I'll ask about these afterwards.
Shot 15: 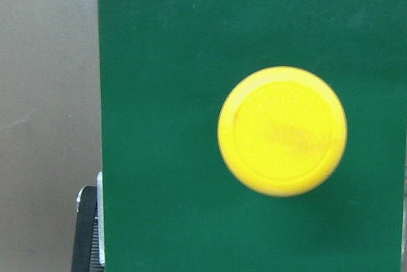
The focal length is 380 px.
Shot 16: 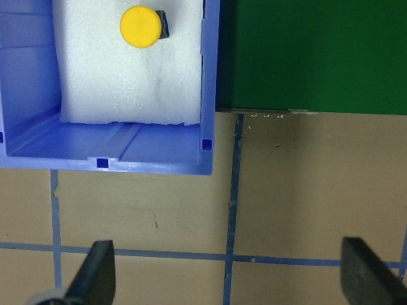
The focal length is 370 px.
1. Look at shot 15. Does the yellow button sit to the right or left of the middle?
right
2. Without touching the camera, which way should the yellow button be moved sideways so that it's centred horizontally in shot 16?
right
